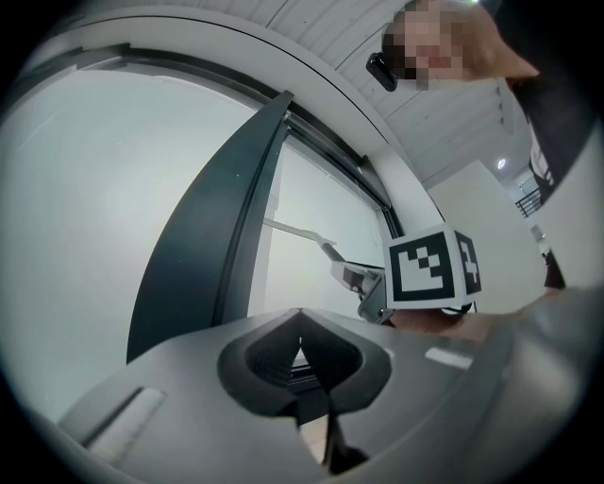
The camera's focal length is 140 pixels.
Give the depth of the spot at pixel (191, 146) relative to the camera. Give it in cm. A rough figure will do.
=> 27 cm.
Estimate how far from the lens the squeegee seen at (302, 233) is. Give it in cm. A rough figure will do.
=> 37 cm.
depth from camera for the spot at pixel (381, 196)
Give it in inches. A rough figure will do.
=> 31 in.
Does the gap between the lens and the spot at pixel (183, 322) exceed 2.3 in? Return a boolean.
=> True
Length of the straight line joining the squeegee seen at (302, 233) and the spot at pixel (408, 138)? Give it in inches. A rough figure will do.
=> 76 in.
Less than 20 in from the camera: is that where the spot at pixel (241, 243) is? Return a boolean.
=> True
